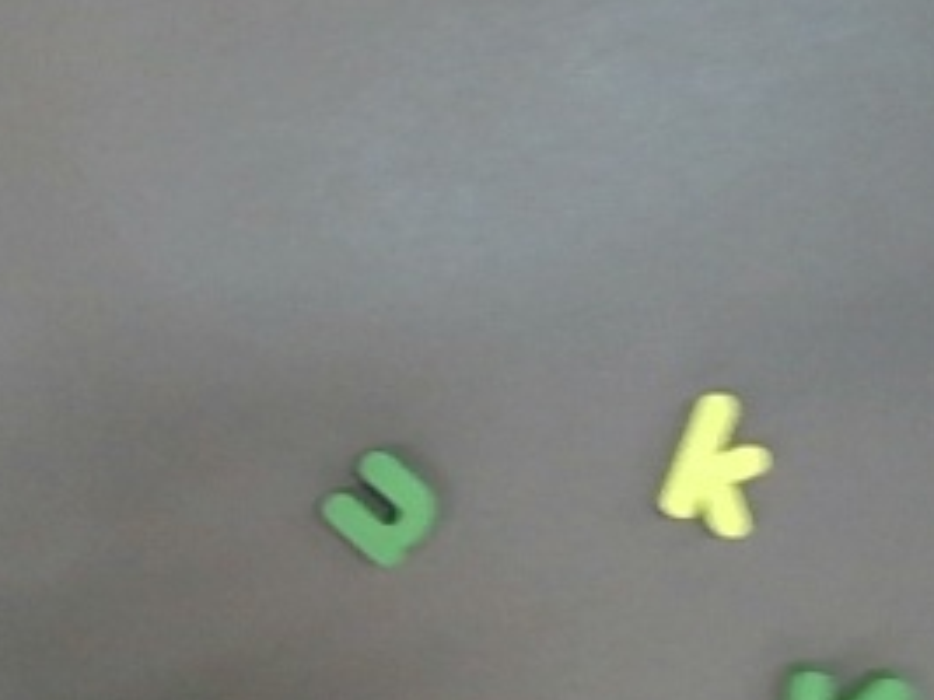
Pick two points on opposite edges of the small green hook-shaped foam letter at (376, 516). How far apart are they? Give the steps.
Physical size ≈ 2.4 cm
Edge pixels: (354, 543), (412, 474)
Size in the image = √((412 − 354)² + (543 − 474)²) = 90 px
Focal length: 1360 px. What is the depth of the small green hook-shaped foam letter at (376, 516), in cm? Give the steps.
Depth = focal length × physical size ÷ size in the image = 1360 × 2.4 ÷ 90 = 36.3 cm
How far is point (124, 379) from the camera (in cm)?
35.6
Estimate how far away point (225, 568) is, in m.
0.356
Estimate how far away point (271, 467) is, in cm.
35.5
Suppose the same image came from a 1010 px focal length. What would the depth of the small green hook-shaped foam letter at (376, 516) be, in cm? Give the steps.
Depth = focal length × physical size ÷ size in the image = 1010 × 2.4 ÷ 90 = 26.9 cm
